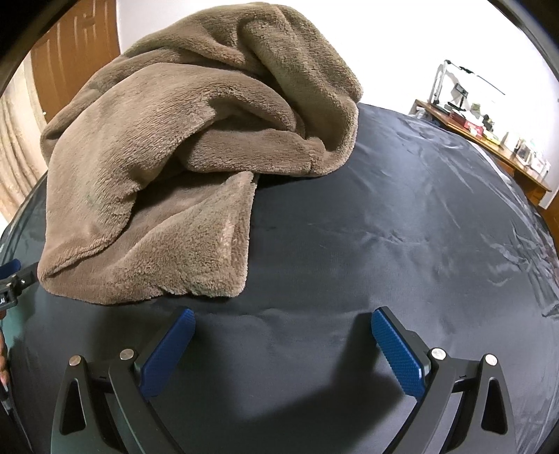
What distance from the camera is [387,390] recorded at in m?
0.088

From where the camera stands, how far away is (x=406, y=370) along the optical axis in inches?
2.44

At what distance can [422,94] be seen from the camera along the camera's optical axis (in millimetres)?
993

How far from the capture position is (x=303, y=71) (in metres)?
0.136

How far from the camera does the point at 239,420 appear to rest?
0.081 m

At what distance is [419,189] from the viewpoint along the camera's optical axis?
187 mm

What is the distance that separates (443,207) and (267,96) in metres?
0.199

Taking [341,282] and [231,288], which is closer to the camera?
[231,288]

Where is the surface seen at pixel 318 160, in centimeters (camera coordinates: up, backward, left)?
(7.4, -17.3, -3.3)

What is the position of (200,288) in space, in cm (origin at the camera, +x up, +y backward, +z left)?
(-2.3, -10.6, 4.2)

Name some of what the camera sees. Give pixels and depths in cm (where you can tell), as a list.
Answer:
- fleece garment (182, 168)
- table (402, 244): 14.6 cm

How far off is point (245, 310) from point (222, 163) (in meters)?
0.107

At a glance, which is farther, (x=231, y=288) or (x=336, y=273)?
(x=336, y=273)

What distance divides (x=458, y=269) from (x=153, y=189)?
10.85 inches

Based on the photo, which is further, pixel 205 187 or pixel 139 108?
pixel 205 187

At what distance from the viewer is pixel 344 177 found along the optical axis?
0.189 metres

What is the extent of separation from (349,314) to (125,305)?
0.145m

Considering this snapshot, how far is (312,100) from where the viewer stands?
0.158 m
